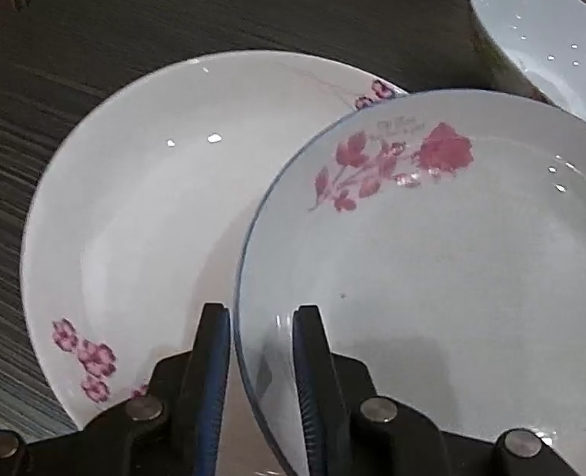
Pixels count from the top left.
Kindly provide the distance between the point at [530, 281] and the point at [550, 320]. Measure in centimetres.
1.7 cm

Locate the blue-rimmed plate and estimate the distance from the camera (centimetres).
[483, 276], 16.4 cm

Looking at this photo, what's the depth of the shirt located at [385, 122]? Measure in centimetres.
No shirt in this image

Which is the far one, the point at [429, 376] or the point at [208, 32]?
The point at [208, 32]

